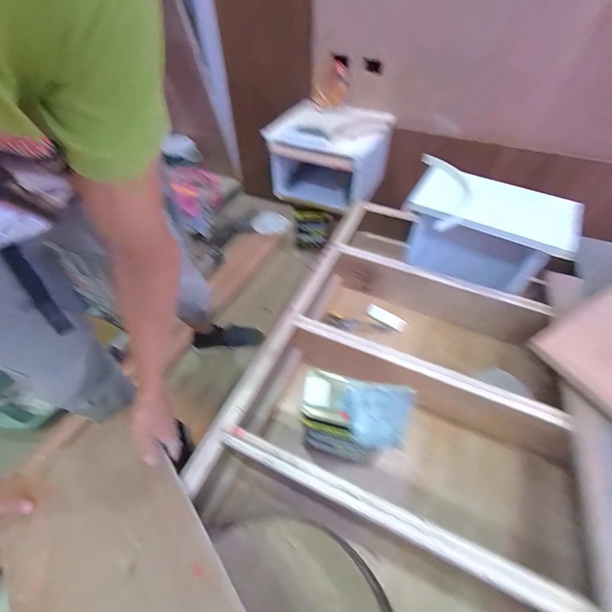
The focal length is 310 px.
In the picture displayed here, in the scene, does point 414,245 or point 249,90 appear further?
point 249,90

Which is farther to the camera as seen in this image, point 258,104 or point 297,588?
point 258,104

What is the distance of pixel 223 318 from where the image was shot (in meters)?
1.211

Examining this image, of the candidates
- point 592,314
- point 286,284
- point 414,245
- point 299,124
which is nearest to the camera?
point 592,314

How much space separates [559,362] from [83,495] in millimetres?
938

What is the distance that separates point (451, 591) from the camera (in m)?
0.557

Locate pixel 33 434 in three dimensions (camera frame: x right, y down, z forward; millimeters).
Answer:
(-847, 399, 957)

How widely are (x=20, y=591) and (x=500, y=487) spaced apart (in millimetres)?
867

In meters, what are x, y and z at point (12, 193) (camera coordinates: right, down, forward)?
(-0.229, -0.088, 0.240)

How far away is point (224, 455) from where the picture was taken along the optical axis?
0.674 m

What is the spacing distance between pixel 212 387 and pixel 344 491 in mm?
709

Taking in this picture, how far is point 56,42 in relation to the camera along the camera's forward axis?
0.485 ft

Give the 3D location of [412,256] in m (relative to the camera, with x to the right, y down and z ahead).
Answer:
(0.373, -0.175, 1.079)

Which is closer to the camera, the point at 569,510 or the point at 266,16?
the point at 569,510

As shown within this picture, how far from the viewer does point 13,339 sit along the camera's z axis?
0.472 m

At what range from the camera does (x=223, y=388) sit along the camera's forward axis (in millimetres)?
1112

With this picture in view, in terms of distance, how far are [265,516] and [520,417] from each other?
22.06 inches

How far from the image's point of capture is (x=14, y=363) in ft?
1.624

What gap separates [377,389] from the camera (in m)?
0.520

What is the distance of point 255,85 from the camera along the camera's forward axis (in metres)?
1.479

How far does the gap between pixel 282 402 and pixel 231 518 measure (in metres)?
0.261

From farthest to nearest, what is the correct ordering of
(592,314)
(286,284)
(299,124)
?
(286,284) > (299,124) > (592,314)

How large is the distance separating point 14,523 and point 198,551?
0.987ft
